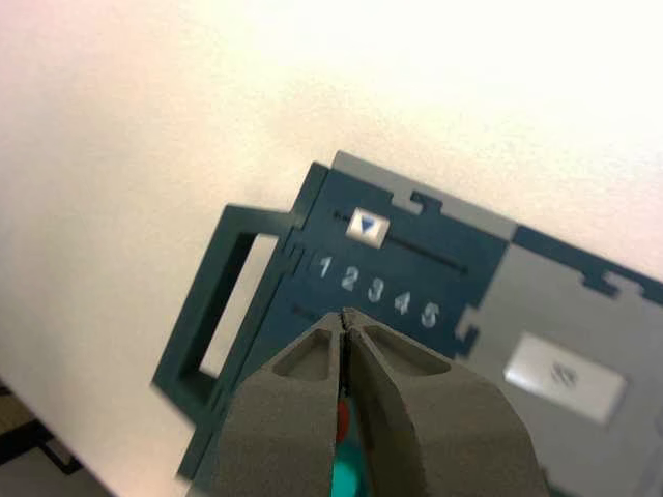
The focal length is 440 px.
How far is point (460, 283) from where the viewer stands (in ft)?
0.742

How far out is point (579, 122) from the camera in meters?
0.299

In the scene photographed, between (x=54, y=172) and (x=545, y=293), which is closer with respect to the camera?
(x=545, y=293)

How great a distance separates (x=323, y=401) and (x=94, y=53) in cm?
40.3

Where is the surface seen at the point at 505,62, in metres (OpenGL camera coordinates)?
(0.119, 0.129, -0.308)

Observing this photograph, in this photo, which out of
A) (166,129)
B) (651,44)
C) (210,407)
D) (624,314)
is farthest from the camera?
(166,129)

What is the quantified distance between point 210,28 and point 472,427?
14.35 inches

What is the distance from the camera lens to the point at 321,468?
69 millimetres

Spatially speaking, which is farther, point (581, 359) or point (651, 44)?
point (651, 44)

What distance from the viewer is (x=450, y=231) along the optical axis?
227 mm

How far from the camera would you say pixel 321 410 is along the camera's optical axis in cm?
7.5

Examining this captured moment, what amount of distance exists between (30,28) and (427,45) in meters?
0.346

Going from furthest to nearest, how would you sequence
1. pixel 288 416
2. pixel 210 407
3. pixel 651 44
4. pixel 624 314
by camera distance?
pixel 651 44
pixel 210 407
pixel 624 314
pixel 288 416

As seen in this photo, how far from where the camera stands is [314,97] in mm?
332

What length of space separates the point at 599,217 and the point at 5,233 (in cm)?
47.5

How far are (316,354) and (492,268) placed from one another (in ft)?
0.489

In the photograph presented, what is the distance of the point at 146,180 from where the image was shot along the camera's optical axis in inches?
13.98

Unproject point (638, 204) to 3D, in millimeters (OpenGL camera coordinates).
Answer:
(198, 29, -292)

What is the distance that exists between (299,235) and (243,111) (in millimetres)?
152

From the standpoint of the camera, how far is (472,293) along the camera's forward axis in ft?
0.738

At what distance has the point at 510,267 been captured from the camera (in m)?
0.222

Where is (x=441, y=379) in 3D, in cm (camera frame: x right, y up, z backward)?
(2.1, -2.6, -8.7)
